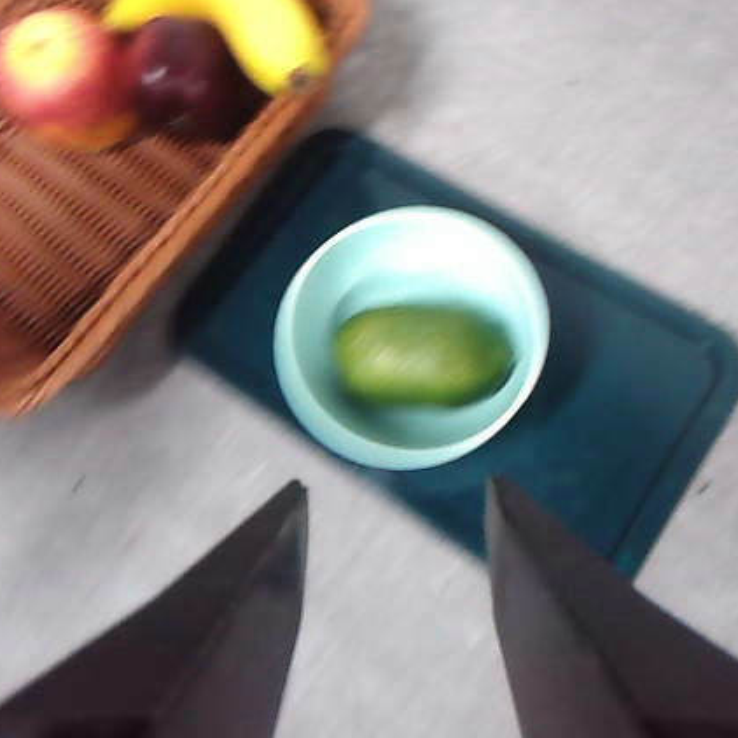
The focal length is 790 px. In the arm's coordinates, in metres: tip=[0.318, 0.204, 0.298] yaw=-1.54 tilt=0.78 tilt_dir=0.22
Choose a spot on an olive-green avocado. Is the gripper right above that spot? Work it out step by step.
Olive-green avocado: at (422, 354)
Where the gripper would land: (495, 596)
Offset right in the picture ≈ -0.025 m
Offset up in the picture ≈ 0.099 m
Picture right, in the arm's axes = (cos(yaw), sin(yaw)) = (cos(-1.54), sin(-1.54)) = (0.031, -1.000)
Picture up, in the arm's axes = (-sin(yaw), cos(yaw)) = (1.000, 0.031)
Move = offset right · picture right + offset up · picture up = -0.025 · (0.031, -1.000) + 0.099 · (1.000, 0.031) = (0.098, 0.028) m
New position = tip + move = (0.318, 0.204) + (0.098, 0.028) = (0.416, 0.232) m
Distance to move = √(0.098² + 0.028²) = 0.102 m
Lined up (within 0.02 m)? 0.102 ≥ 0.02, so no
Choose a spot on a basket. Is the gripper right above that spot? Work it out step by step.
Basket: at (48, 214)
Where the gripper would land: (495, 596)
Offset right in the picture ≈ -0.244 m
Offset up in the picture ≈ 0.205 m
Picture right, in the arm's axes = (cos(yaw), sin(yaw)) = (cos(-1.54), sin(-1.54)) = (0.031, -1.000)
Picture up, in the arm's axes = (-sin(yaw), cos(yaw)) = (1.000, 0.031)
Move = offset right · picture right + offset up · picture up = -0.244 · (0.031, -1.000) + 0.205 · (1.000, 0.031) = (0.197, 0.250) m
New position = tip + move = (0.318, 0.204) + (0.197, 0.250) = (0.515, 0.454) m
Distance to move = √(0.197² + 0.250²) = 0.318 m
Lined up (within 0.02 m)? 0.318 ≥ 0.02, so no
